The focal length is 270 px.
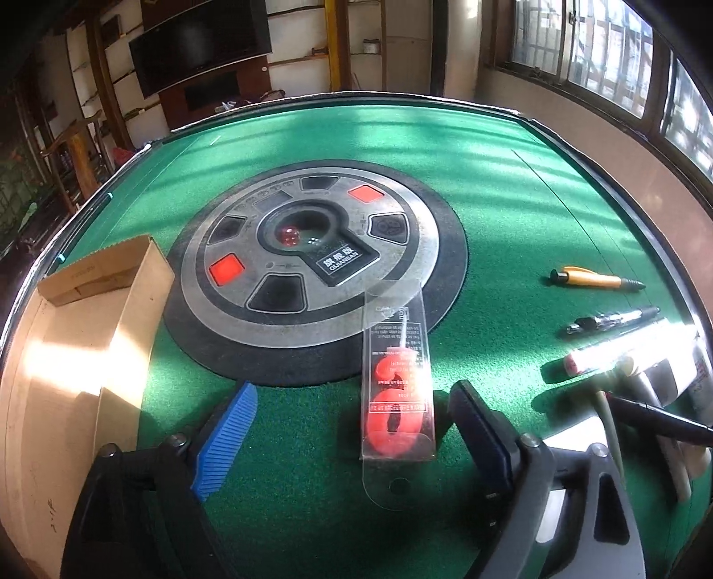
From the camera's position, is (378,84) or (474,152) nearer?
(474,152)

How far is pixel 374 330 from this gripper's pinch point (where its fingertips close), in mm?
26

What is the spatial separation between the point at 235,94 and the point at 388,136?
90.09 inches

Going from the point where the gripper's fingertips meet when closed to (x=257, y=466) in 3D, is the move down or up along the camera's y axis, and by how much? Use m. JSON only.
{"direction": "down", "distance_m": 0.036}

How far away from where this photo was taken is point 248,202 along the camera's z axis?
218 mm

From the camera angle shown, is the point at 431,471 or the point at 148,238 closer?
the point at 431,471

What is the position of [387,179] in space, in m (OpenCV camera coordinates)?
(0.032, -0.116, 0.227)

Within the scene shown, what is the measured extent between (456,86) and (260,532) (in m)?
2.145

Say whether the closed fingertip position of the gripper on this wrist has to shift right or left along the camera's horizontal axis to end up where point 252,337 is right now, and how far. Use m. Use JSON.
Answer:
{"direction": "left", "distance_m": 0.053}

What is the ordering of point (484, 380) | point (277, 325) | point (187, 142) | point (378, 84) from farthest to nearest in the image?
point (378, 84) → point (187, 142) → point (277, 325) → point (484, 380)

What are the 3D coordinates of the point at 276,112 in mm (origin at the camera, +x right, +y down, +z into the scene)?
(-149, -382, 423)

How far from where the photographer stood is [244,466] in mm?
102

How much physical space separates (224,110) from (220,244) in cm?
240.8

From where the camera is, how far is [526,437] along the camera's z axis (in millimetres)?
67

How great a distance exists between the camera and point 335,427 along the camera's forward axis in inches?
4.43

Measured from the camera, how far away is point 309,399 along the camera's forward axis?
0.121 meters

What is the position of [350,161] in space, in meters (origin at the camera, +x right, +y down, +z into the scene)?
(-0.001, -0.151, 0.254)

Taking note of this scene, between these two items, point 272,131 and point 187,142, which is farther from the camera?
point 187,142

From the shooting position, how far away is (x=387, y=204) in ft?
0.666

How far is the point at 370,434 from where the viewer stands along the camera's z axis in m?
0.099

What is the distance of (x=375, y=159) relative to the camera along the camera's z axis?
258 millimetres

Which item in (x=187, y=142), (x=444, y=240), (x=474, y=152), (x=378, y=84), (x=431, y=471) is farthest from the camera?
(x=378, y=84)

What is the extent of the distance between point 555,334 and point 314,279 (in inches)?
5.93

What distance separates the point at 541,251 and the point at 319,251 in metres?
0.167

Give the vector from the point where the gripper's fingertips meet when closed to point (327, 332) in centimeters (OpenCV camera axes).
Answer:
(-1.2, -2.2, 1.0)

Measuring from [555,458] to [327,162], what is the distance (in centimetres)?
29.1

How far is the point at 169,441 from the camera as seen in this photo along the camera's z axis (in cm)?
6.5
